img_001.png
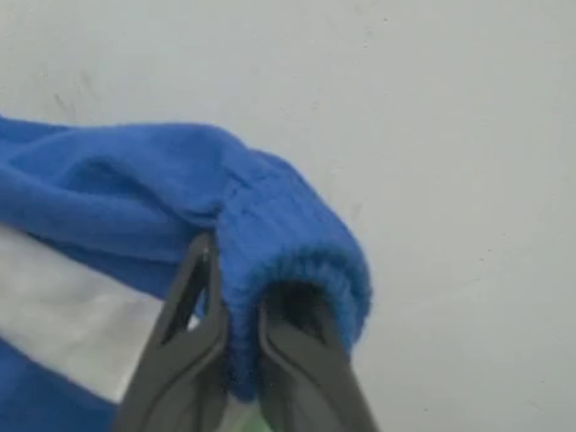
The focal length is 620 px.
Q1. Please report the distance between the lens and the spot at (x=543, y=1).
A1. About 10.6 inches from the camera.

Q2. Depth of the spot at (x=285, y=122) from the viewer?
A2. It's roughly 12.4 inches from the lens.

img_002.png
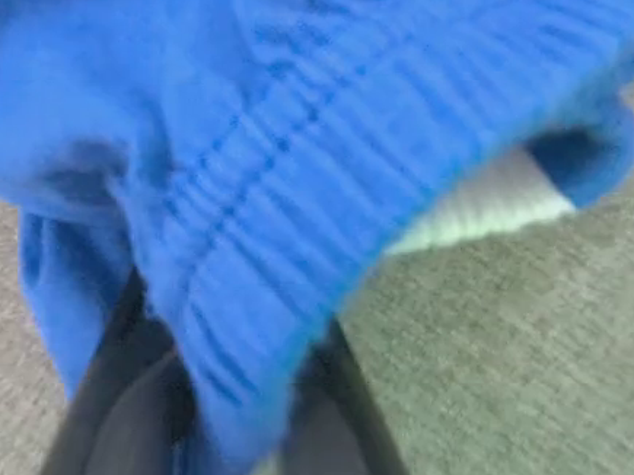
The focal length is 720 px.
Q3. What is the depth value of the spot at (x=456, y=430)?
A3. 4.6 inches, roughly.

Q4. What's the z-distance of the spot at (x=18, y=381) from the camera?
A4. It's roughly 4.6 inches from the lens.

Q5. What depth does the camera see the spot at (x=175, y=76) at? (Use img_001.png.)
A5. Estimated at 12.9 inches.

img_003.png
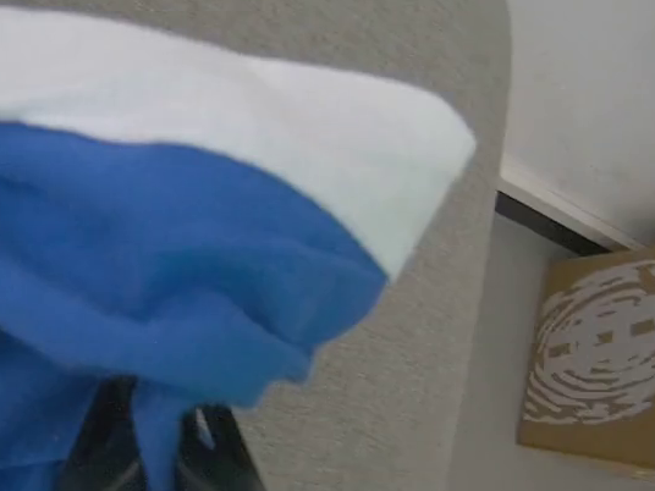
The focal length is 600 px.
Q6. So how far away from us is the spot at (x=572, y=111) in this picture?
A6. About 25.8 inches.

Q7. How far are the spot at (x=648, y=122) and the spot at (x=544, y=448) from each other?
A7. Just about 15.0 inches.

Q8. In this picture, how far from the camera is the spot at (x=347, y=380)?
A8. Roughly 10.0 inches from the viewpoint.

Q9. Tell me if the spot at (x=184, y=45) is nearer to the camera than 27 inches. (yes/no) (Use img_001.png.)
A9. Yes.

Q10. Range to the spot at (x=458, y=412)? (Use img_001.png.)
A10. 12.9 inches, roughly.

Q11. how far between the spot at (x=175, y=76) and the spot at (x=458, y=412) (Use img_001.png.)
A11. Looks like 9.0 inches.

